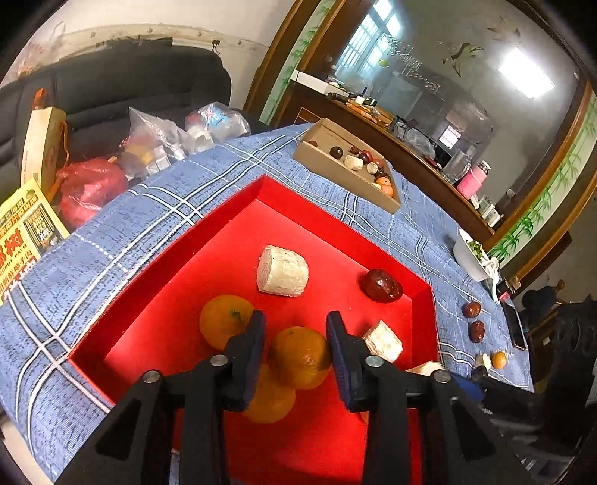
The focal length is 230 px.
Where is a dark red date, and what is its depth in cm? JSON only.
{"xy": [383, 285], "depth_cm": 21.0}
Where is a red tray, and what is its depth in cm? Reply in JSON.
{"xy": [211, 256], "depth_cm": 17.2}
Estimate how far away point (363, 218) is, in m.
0.321
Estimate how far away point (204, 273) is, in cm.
15.9
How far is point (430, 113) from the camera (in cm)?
77.1
